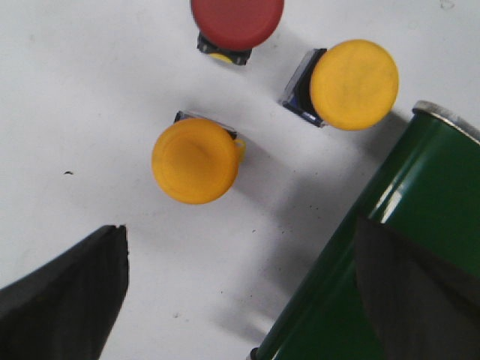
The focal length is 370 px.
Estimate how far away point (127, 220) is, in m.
0.24
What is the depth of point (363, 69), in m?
0.16
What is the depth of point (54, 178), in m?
0.23
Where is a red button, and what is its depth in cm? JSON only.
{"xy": [237, 25], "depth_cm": 15.2}
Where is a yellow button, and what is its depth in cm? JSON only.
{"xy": [354, 82], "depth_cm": 15.9}
